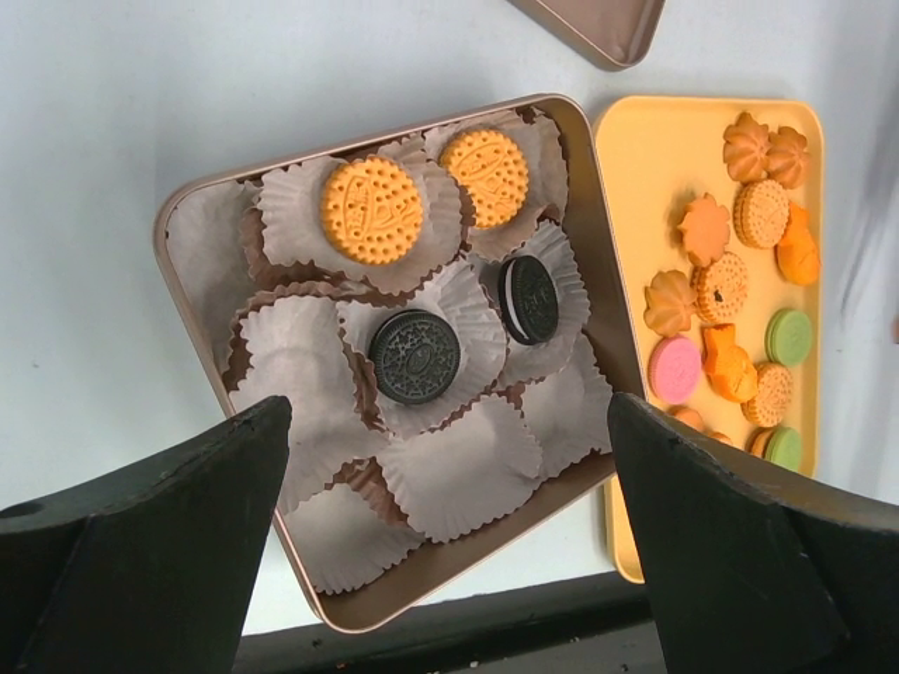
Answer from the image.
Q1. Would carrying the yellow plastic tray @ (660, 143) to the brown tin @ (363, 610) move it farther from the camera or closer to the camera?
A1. closer

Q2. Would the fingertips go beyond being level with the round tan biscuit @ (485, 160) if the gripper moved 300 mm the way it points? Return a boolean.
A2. true

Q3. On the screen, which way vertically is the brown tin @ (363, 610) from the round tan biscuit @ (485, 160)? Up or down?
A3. down

